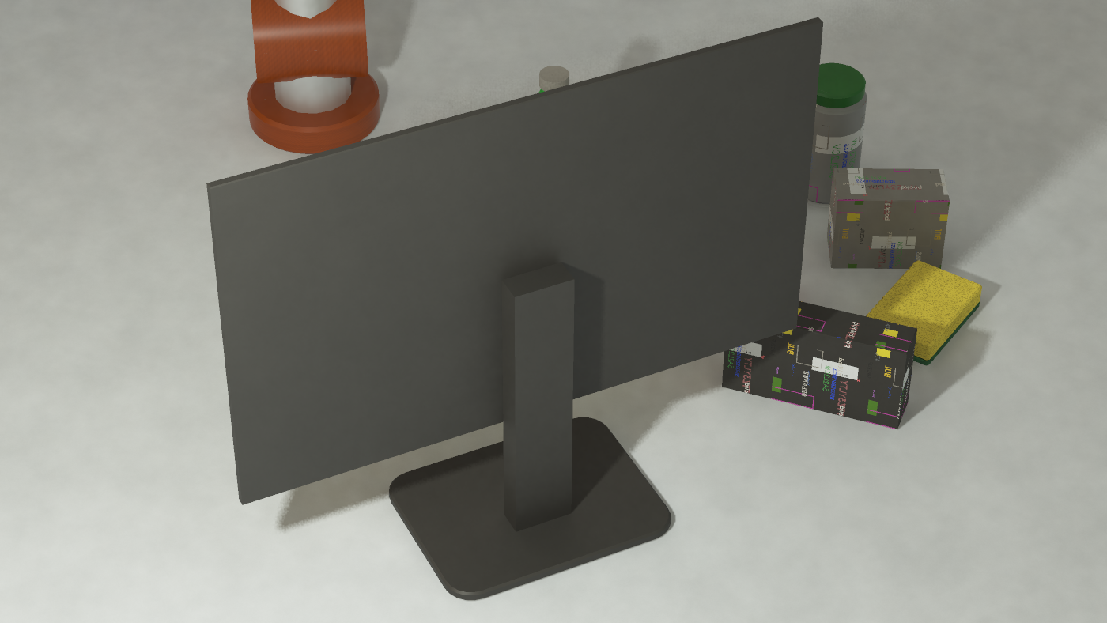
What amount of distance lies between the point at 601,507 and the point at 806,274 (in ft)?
1.342

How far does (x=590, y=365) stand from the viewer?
2.187 meters

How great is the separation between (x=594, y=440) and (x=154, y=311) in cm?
47.6

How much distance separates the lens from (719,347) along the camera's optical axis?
2.248m

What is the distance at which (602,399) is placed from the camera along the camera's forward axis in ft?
7.820

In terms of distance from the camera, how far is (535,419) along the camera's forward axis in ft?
7.074

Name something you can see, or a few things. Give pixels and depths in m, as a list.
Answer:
- jar (836,126): 2.553 m

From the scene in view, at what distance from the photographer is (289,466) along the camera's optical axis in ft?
6.876

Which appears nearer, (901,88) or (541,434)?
(541,434)

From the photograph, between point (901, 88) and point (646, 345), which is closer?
point (646, 345)

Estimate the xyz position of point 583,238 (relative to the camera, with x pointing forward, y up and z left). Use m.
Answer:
(2.092, 0.061, -0.025)

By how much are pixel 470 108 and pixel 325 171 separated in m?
0.839

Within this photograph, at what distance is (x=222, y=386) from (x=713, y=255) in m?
0.520

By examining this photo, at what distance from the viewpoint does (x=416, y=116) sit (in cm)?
274.1

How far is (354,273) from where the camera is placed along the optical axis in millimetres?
2001

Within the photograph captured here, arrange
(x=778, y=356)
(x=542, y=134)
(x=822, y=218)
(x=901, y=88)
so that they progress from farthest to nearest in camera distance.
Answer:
1. (x=901, y=88)
2. (x=822, y=218)
3. (x=778, y=356)
4. (x=542, y=134)

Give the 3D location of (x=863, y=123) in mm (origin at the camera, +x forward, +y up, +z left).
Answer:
(2575, 193, -318)

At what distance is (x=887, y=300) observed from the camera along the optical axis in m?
2.458
